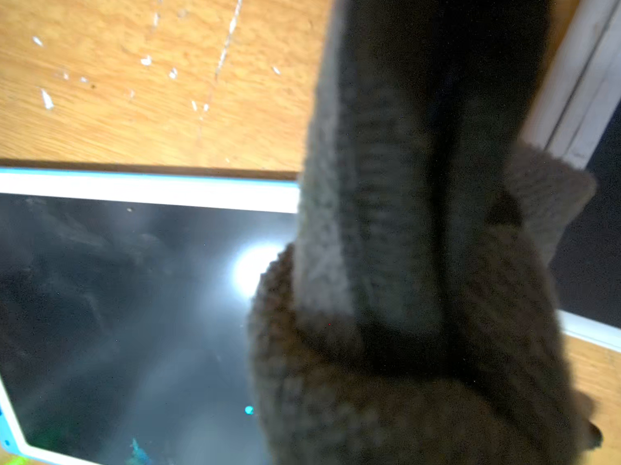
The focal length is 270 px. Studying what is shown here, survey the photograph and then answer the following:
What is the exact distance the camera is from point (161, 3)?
0.103 metres

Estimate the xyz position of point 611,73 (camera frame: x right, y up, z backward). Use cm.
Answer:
(8.7, 4.3, -7.1)

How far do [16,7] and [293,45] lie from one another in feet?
0.382

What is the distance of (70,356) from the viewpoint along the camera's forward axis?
0.563ft

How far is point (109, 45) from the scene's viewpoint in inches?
4.46

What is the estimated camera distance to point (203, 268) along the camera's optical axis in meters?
0.128

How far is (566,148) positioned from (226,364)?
16.1 cm

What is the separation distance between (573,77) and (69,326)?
24.6cm

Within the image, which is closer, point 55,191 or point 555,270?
point 555,270

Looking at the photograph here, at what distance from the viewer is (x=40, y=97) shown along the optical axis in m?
0.129

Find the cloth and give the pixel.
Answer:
[409, 280]

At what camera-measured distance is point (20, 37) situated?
4.84 inches

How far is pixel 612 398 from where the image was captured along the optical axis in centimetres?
9.7

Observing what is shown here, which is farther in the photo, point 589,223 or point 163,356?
point 163,356

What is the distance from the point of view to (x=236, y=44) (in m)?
0.100

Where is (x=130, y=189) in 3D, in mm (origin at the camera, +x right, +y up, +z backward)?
(-78, 18, -127)

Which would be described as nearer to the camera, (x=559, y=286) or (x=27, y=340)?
(x=559, y=286)

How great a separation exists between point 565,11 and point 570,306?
0.290 ft
